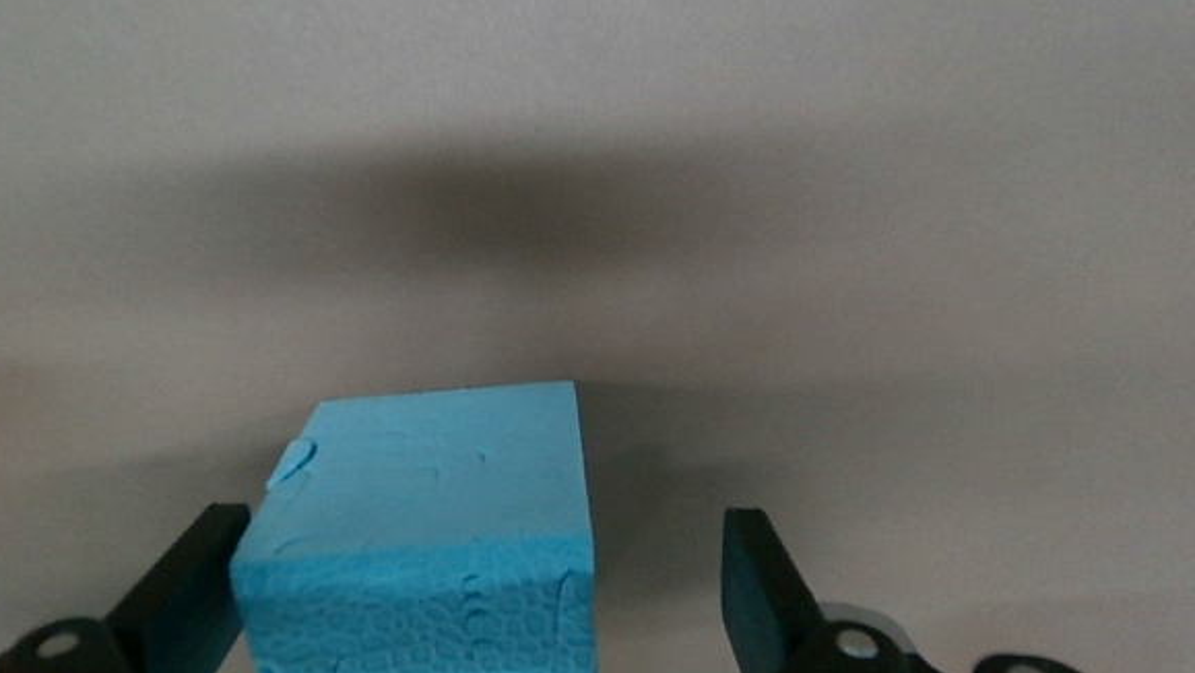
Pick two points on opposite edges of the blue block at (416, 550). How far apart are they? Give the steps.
True size: about 5.7 cm
Edges: (233, 557), (590, 545)
Size in pixels = sqrt((590 - 233)^2 + (557 - 545)^2) = 357 px
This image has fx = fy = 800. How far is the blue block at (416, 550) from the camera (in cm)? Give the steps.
Distance = focal length * true size / size in pixels = 800 * 5.7 / 357 = 12.8 cm
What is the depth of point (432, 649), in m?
0.128
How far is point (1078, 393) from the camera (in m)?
0.190
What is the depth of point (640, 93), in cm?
17.1
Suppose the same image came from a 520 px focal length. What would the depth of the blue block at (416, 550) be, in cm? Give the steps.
Distance = focal length * true size / size in pixels = 520 * 5.7 / 357 = 8.3 cm
